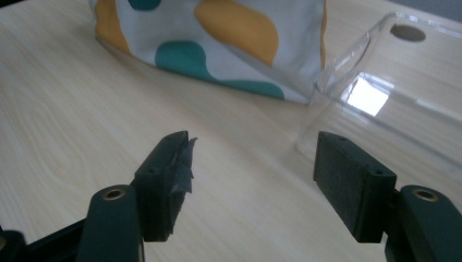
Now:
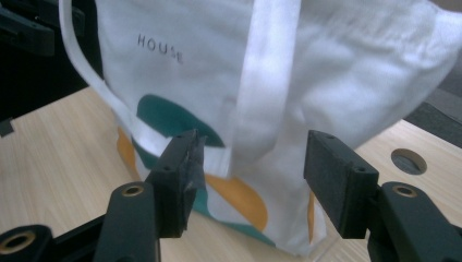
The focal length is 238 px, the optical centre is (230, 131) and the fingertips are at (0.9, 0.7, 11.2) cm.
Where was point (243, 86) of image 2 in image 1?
out of view
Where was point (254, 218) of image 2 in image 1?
[262, 49]
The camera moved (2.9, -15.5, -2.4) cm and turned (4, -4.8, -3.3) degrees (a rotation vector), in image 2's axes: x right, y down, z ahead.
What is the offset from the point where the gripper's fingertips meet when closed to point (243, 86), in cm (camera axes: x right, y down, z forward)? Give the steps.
Match in image 1: out of view, so can't triangulate
Depth ≈ 10.5 cm
Right of the camera = (x − centre x) × depth ÷ focal length = (243 − 230) × 10.5 ÷ 238 = 0.6 cm
Down from the camera = (y − centre y) × depth ÷ focal length = (86 − 131) × 10.5 ÷ 238 = -2.0 cm
From the fingertips = (right, down, depth) − fingertips = (0.6, -2.0, 10.5) − (0.9, 0.7, 11.2) = (-0.3, -2.7, -0.7) cm
Between the fingers? no
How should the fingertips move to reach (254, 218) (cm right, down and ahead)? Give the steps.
Match in image 1: (262, 49)
Lens distortion: small
With the camera's turn undone = (262, 49) rotated by (-4, 4.8, 3.3) degrees = (286, 69)
Parallax in y = 69 − 218 = -149 px
Pixels from centre = 69 − 131 = -62 px
Depth = (focal length × move down − pixels from centre × move ahead) ÷ parallax = (238 × (-15.5) − (-62) × (-2.4)) ÷ (-149) = (-3689 − 148.8) ÷ (-149) = -3837.8 ÷ (-149) = 25.8 cm
Right of the camera ≈ 2.6 cm
Down from the camera ≈ 9.6 cm
From the fingertips = (right, down, depth) − fingertips = (2.6, 9.6, 25.8) − (0.9, 0.7, 11.2) = (1.7, 8.9, 14.6) cm
Between the fingers? no
